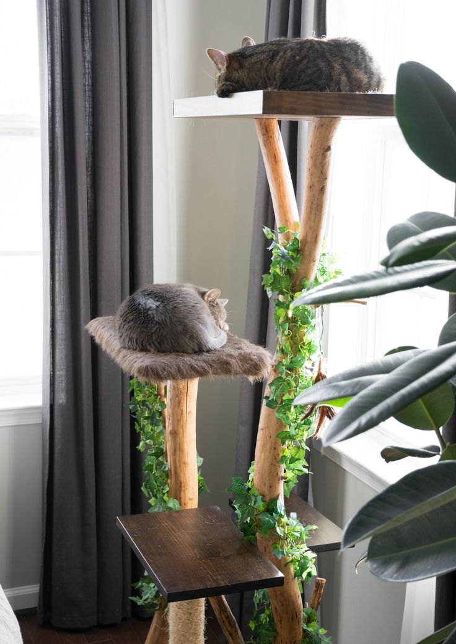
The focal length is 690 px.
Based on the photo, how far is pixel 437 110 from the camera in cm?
69

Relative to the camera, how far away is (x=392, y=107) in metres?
1.31

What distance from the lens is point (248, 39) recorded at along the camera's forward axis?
166cm

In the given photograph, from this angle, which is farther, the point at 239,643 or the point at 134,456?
the point at 134,456

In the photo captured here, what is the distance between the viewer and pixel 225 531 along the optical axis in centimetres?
173

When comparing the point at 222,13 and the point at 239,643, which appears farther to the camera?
the point at 222,13

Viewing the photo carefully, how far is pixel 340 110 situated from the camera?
1.32 metres

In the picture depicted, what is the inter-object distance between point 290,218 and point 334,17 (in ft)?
2.86

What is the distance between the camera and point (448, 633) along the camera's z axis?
2.87 feet

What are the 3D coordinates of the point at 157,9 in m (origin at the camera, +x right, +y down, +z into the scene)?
(-0.26, -1.15, 2.54)

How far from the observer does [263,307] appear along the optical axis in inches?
96.0

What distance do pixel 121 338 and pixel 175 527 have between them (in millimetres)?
503

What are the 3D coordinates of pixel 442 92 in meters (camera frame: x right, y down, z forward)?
(0.21, -0.23, 0.69)

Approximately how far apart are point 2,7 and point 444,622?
2.45 m

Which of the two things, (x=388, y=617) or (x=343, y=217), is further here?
(x=343, y=217)

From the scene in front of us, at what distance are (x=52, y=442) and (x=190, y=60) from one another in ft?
5.04

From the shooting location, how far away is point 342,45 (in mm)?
1424

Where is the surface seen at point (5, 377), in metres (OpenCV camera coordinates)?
(-0.88, 0.22, 2.73)

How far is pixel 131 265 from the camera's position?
8.41 feet

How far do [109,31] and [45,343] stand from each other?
1.10 m

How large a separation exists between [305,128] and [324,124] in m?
0.68

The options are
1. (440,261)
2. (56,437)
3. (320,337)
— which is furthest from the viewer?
(56,437)

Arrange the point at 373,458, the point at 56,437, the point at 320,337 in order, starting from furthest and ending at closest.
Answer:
the point at 56,437
the point at 373,458
the point at 320,337
